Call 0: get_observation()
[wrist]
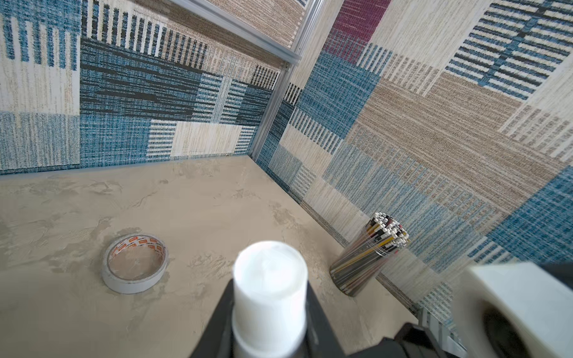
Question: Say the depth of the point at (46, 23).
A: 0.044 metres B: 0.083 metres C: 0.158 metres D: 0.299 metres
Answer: D

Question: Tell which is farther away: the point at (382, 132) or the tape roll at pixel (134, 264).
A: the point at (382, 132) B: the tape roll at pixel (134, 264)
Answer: A

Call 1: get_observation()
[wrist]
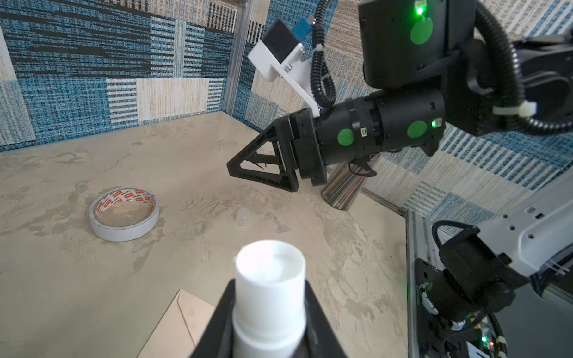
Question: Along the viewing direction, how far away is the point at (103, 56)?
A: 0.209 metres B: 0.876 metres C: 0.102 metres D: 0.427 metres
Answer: D

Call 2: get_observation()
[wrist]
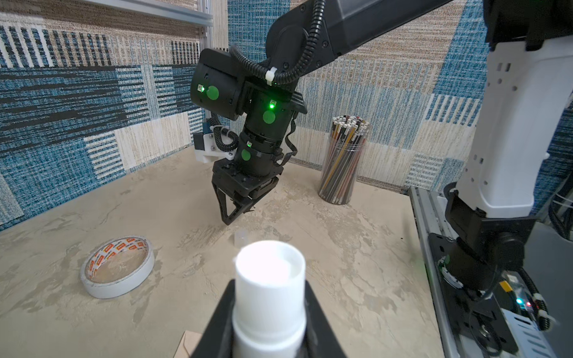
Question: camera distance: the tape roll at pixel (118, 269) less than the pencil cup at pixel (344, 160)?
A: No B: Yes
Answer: B

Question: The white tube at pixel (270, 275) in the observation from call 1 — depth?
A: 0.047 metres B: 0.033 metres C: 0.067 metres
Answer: C

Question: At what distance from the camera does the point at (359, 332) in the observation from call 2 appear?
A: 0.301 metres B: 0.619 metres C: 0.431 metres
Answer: A

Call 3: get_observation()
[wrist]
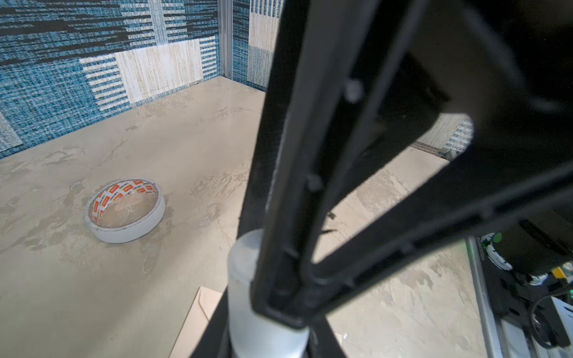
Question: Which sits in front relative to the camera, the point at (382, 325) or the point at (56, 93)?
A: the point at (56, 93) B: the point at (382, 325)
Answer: B

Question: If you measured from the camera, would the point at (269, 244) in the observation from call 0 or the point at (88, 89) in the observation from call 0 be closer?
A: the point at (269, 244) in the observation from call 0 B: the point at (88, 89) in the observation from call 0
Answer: A

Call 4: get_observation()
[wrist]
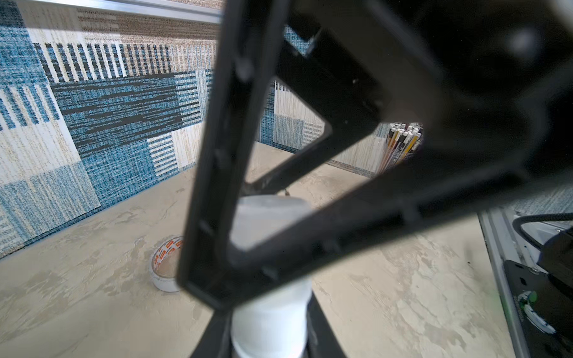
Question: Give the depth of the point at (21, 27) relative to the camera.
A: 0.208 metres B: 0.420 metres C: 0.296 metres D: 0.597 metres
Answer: C

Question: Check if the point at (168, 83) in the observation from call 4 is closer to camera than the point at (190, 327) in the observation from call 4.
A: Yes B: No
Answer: B

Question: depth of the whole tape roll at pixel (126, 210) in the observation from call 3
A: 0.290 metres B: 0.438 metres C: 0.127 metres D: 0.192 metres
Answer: A

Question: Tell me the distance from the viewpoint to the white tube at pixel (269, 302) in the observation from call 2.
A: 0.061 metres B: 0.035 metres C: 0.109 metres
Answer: A

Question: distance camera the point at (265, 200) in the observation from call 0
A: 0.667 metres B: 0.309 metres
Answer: A

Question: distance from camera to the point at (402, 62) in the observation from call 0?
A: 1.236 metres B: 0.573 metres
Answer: B

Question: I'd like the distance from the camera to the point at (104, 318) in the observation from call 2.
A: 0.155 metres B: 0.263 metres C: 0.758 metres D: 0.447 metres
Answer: B

